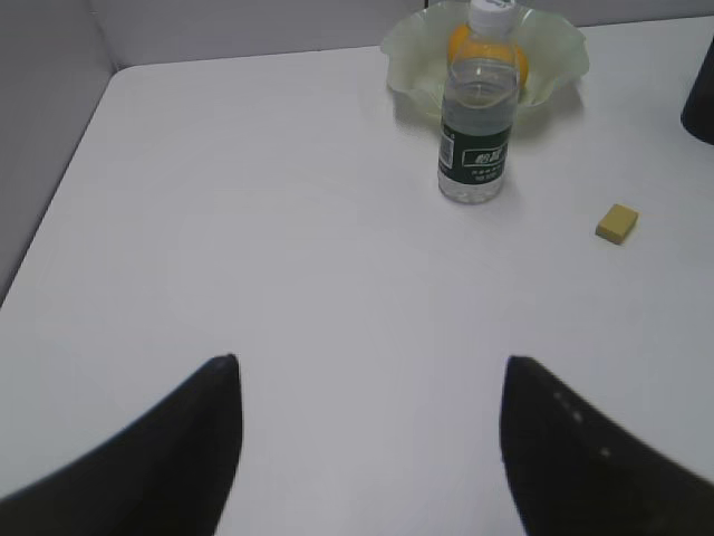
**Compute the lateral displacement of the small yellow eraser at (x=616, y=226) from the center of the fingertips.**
Approximately 8.1 in right.

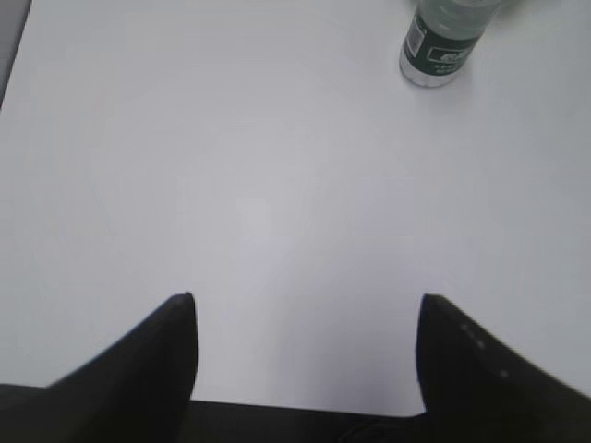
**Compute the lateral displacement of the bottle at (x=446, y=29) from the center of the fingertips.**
Approximately 4.5 in right.

